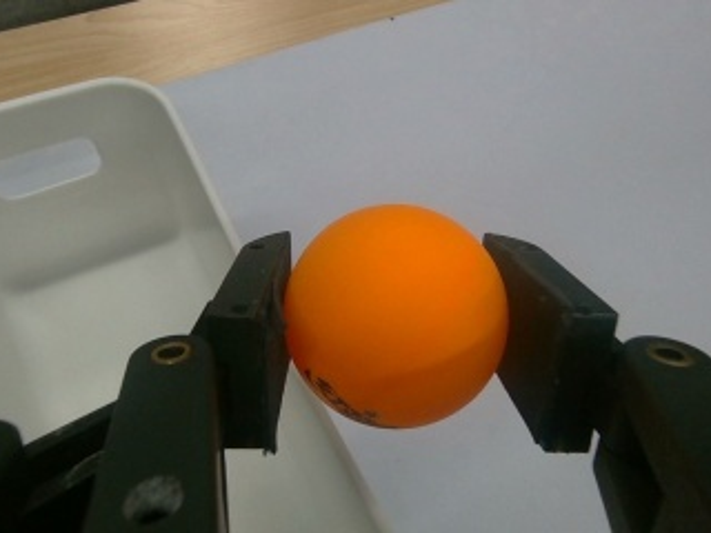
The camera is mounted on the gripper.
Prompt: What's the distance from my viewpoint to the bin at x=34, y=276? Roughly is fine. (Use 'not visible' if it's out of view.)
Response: 0.22 metres

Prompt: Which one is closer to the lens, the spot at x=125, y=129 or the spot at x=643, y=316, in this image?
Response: the spot at x=125, y=129

